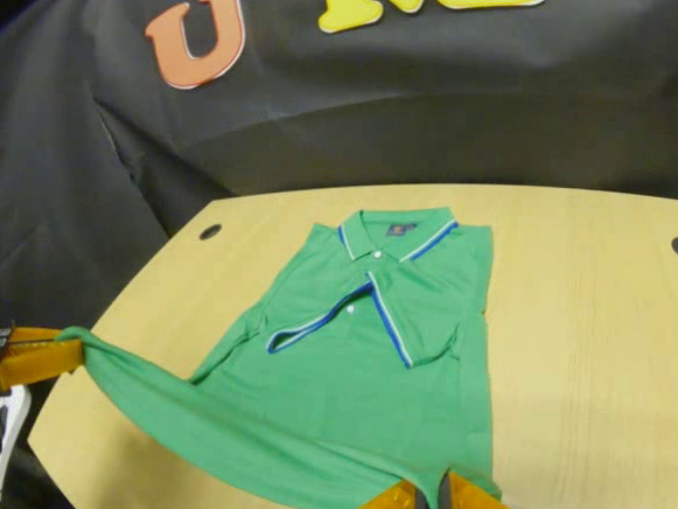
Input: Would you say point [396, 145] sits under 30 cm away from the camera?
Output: No.
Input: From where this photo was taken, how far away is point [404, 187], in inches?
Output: Point [404, 187] sits about 26.3 in away.
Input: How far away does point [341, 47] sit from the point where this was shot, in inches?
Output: Roughly 21.3 in.
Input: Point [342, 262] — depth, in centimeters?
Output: Looks like 51.6 cm.
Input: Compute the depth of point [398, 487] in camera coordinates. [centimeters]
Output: The camera is 10.8 cm from point [398, 487].
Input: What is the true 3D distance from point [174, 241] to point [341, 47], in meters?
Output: I get 0.587 m.
